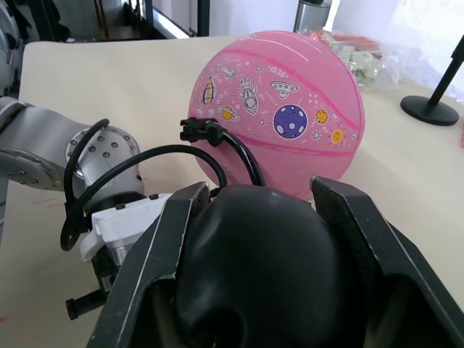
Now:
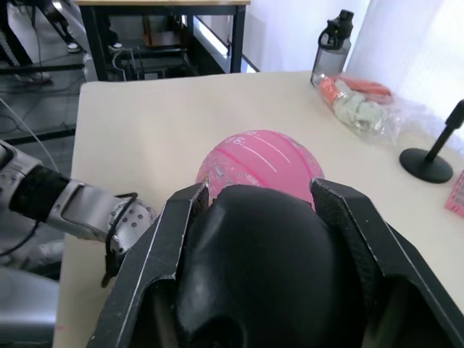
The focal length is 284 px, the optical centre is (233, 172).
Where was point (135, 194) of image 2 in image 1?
[106, 121]
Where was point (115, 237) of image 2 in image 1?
[79, 173]
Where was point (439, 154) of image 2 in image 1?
[441, 100]
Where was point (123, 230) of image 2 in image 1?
[90, 162]
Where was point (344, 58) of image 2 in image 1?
[326, 11]
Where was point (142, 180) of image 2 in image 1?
hidden
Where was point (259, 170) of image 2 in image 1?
[283, 59]
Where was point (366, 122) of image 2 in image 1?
[361, 73]
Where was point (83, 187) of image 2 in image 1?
[24, 108]
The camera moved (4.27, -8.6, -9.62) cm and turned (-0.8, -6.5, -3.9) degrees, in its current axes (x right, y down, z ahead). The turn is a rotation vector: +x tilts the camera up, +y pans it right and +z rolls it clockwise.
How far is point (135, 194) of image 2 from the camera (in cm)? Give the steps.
Match in image 1: (106, 121)
Lens distortion: small
With the camera's turn undone = (106, 121) rotated by (0.8, 6.5, 3.9) degrees = (146, 112)
Disparity in y = 112 - 194 = -82 px
Pixels from centre = 112 - 172 = -60 px
Depth = (focal length · move down - pixels from centre · move ahead) / disparity = (284 · (-8.6) - (-60) · (-9.62)) / (-82) = (-2442.4 - 577.2) / (-82) = -3019.6 / (-82) = 36.8 cm
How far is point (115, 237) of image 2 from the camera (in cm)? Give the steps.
Match in image 1: (79, 173)
Lens distortion: small
With the camera's turn undone = (79, 173) rotated by (0.8, 6.5, 3.9) degrees = (119, 160)
Disparity in y = 160 - 237 = -77 px
Pixels from centre = 160 - 172 = -12 px
Depth = (focal length · move down - pixels from centre · move ahead) / disparity = (284 · (-8.6) - (-12) · (-9.62)) / (-77) = (-2442.4 - 115.44) / (-77) = -2557.84 / (-77) = 33.2 cm
